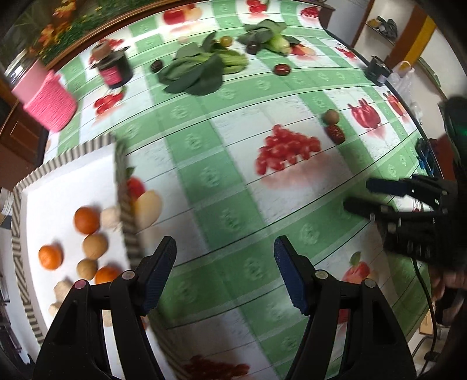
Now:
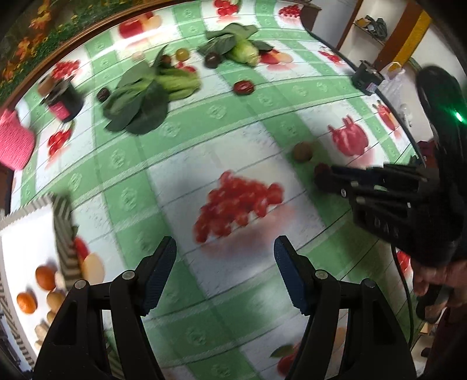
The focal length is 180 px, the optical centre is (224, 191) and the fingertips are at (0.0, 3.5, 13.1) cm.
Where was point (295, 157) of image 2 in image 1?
[325, 121]
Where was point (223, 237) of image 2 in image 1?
[278, 171]
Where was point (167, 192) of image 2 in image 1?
[230, 136]
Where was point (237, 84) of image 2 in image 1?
[277, 66]
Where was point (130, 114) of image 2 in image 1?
[191, 80]
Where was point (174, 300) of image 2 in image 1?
[236, 228]
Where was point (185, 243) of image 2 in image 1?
[248, 175]
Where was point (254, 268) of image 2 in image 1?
[305, 199]
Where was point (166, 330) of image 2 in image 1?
[223, 264]
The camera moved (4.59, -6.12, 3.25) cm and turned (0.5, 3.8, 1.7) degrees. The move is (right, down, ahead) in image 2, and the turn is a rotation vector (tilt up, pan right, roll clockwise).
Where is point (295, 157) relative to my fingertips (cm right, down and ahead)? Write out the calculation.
Match in image 1: (325, 121)
Lens distortion: too large to triangulate
Depth by eye ≈ 17.8 cm
Right of the camera ≈ 7.4 cm
Down from the camera ≈ -3.6 cm
Offset = (right, down, depth) - fingertips = (7.4, -3.6, 17.8) - (0.0, 3.5, 13.1) = (7.4, -7.1, 4.7) cm
Is that point where the fingertips would close? no
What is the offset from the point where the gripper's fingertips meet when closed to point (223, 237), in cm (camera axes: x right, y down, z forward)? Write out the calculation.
Match in image 1: (278, 171)
Lens distortion: small
Corrected for the turn = (278, 171) rotated by (-0.5, -3.8, -1.7) degrees = (265, 172)
Disparity in y = 172 - 237 = -65 px
Pixels from centre = 172 - 191 = -19 px
Depth = (focal length * move down - pixels from centre * move ahead) / disparity = (180 * (-6.12) - (-19) * 3.25) / (-65) = (-1101.6 - (-61.75)) / (-65) = -1039.85 / (-65) = 16.0 cm
Right of the camera = (x - centre x) * depth / focal length = (223 - 224) * 16.0 / 180 = -0.1 cm
Down from the camera = (y - centre y) * depth / focal length = (237 - 191) * 16.0 / 180 = 4.1 cm
Offset = (right, down, depth) - fingertips = (-0.1, 4.1, 16.0) - (0.0, 3.5, 13.1) = (-0.1, 0.6, 2.9) cm
Is that point where the fingertips would close? no
